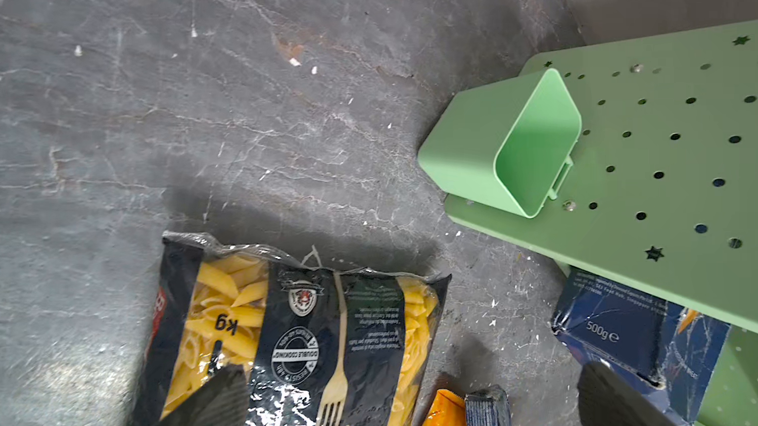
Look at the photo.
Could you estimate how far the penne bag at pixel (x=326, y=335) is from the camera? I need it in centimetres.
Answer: 21.9 centimetres
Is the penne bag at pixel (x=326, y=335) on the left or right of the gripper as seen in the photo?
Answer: left
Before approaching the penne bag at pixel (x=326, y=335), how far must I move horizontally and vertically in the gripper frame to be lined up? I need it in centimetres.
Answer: left: 5.5 centimetres, then down: 8.7 centimetres
